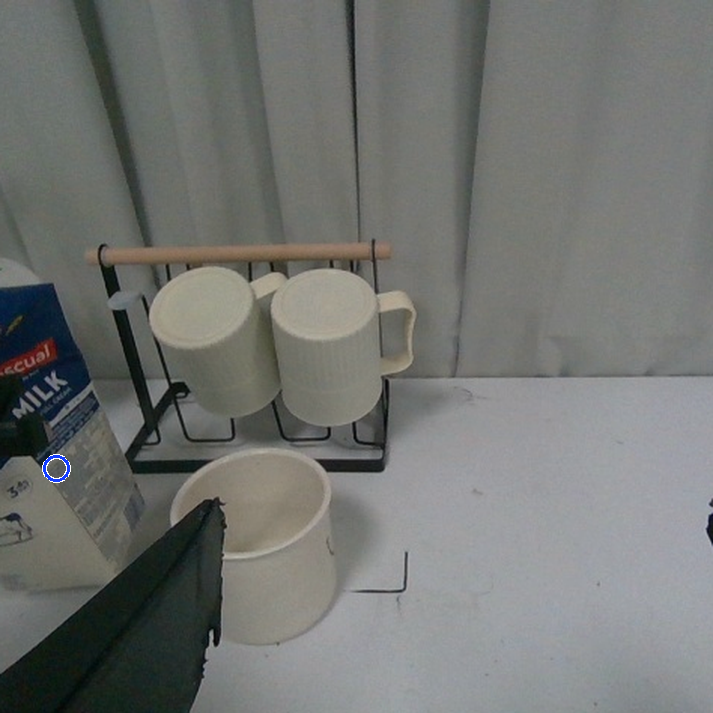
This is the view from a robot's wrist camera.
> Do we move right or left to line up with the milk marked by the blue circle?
left
